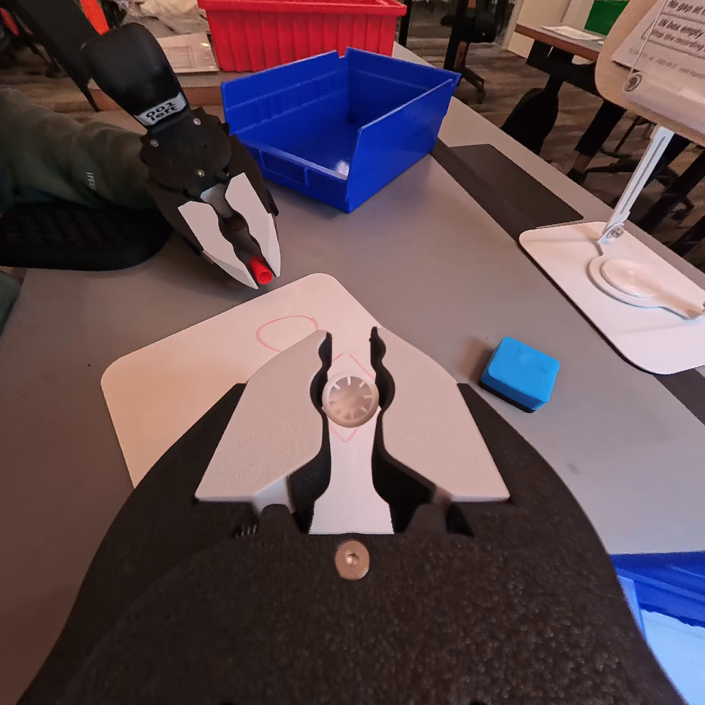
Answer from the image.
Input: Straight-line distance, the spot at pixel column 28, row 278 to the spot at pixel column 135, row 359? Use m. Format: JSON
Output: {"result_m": 0.176}
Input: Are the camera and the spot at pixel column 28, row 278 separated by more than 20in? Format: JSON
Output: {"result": false}
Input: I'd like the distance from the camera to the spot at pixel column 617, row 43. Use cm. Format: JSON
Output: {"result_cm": 27.7}
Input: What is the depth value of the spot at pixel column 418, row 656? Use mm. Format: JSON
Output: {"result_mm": 40}
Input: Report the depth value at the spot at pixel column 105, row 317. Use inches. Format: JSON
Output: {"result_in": 11.1}
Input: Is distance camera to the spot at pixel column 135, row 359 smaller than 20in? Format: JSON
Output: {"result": true}
